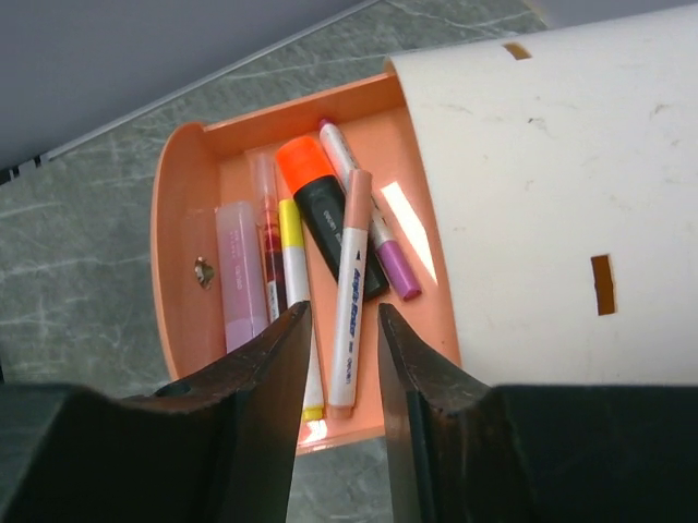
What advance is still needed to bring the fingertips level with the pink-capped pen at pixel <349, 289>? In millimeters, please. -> About 44 millimeters, forward only.
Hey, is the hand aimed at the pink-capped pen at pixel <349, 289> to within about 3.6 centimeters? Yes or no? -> no
